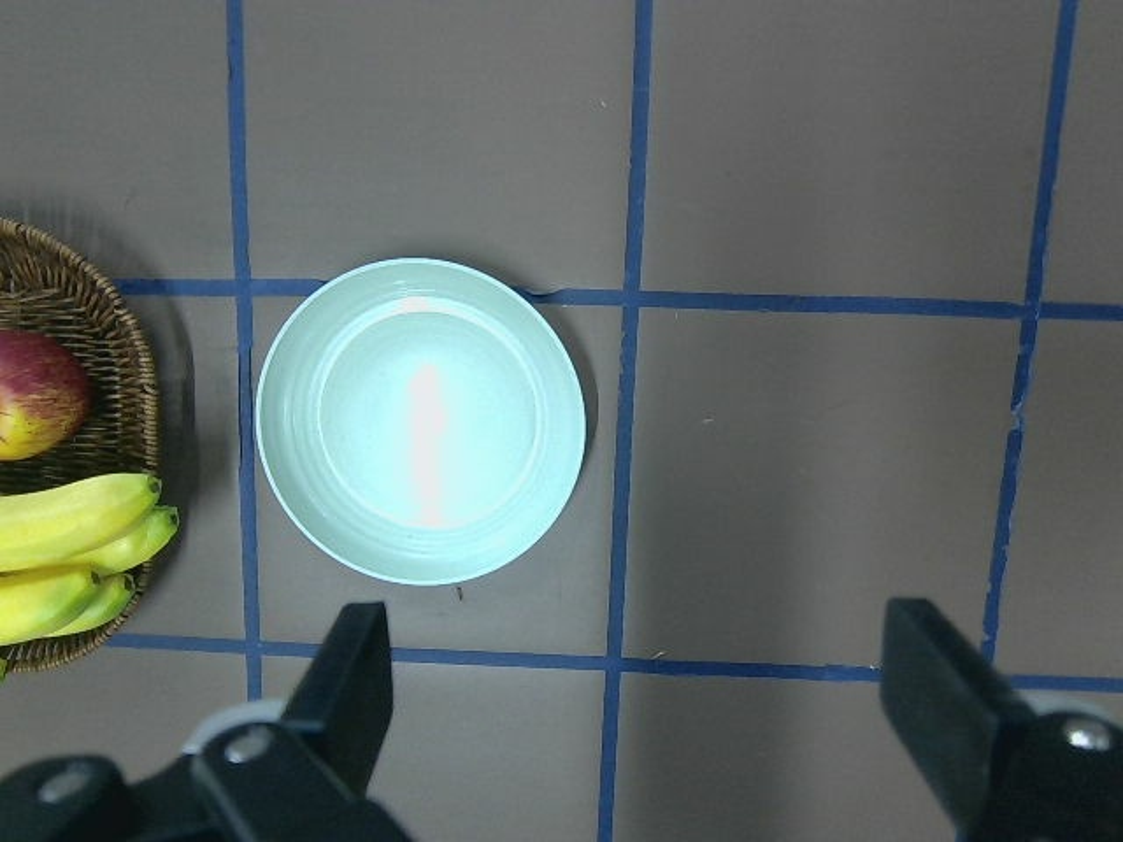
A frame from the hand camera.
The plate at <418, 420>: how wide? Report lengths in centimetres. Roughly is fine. 20
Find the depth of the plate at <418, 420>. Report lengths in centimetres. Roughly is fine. 51
